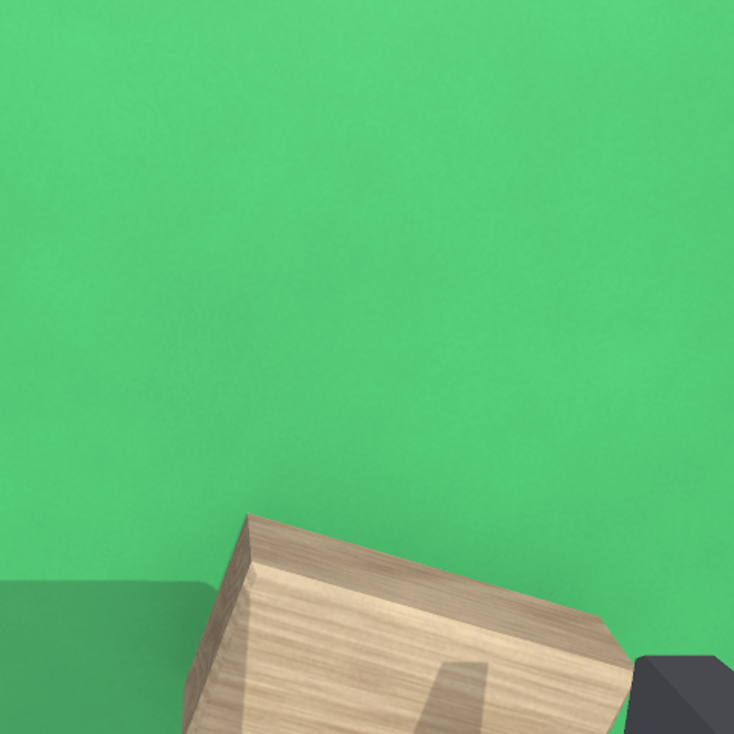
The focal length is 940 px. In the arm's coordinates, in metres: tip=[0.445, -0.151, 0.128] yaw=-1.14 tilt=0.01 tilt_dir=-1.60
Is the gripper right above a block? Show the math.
Block: pixel (390, 649)
Spot straight below the gripper: (152, 461)
Error right in the picture ≈ 0.036 m
Error up in the picture ≈ -0.022 m
Picture right, in the arm's axes = (cos(yaw), sin(yaw)) = (cos(-1.14), sin(-1.14)) = (0.418, -0.909)
Picture up, in the arm's axes = (-sin(yaw), cos(yaw)) = (0.909, 0.418)
Move = error right · picture right + error up · picture up = 0.036 · (0.418, -0.909) + (-0.022) · (0.909, 0.418) = (-0.005, -0.042) m
New position = tip + move = (0.445, -0.151) + (-0.005, -0.042) = (0.440, -0.193) m
Distance to move = √((-0.005)² + (-0.042)²) = 0.042 m
Lined up (within 0.02 m)? 0.042 ≥ 0.02, so no
